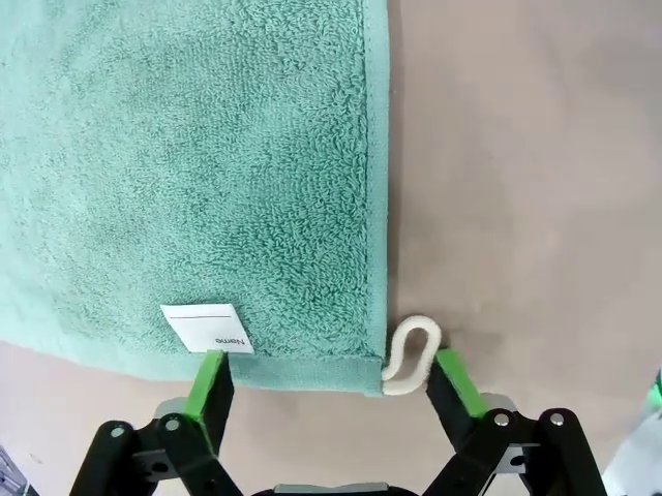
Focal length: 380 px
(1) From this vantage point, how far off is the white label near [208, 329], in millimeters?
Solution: ~152 mm
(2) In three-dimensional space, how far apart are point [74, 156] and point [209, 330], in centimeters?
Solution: ~9.7 cm
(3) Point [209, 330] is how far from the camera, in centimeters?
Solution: ~15.2 cm
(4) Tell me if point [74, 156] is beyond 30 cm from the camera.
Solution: No
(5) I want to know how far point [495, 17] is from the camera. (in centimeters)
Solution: ~9.4 cm
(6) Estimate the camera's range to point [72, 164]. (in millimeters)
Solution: ~134 mm
